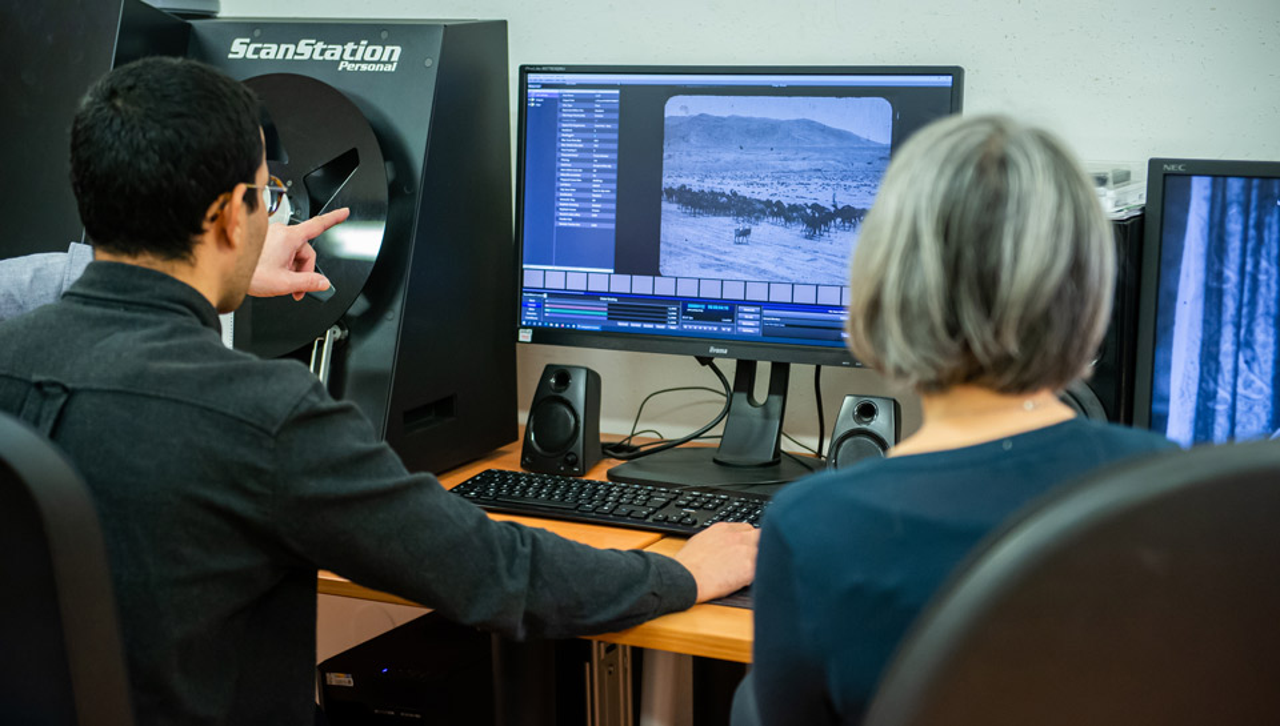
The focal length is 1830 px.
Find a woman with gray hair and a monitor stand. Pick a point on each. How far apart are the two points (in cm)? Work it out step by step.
Woman with gray hair: pixel (979, 382), depth ~ 157.2 cm
Monitor stand: pixel (736, 444), depth ~ 242.6 cm
Offset in the image plane ~ 18.6 cm
Depth offset = 242.6 - 157.2 = 85.4 cm
Straight-line distance = sqrt(offset in the image plane**2 + depth offset**2) = sqrt(18.6**2 + 85.4**2) = 87.4 cm
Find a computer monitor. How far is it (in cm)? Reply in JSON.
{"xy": [708, 221], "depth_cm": 237.0}
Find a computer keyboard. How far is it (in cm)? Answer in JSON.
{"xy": [611, 501], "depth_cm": 221.0}
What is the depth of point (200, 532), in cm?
173.1
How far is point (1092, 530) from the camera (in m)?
1.37
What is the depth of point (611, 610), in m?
1.91
